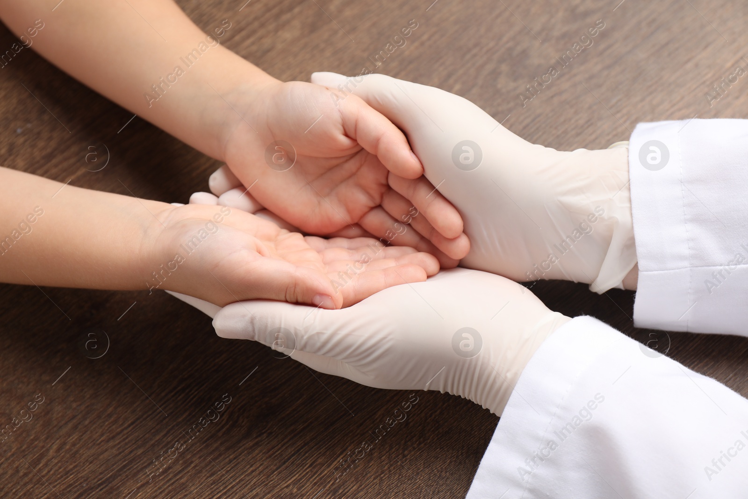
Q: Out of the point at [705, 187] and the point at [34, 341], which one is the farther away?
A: point at [34, 341]
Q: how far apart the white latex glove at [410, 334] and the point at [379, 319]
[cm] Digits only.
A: 1.7
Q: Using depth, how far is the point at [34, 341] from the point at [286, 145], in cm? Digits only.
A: 18.3
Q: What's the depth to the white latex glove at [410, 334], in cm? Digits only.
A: 26.4
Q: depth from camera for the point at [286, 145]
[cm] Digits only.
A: 29.2
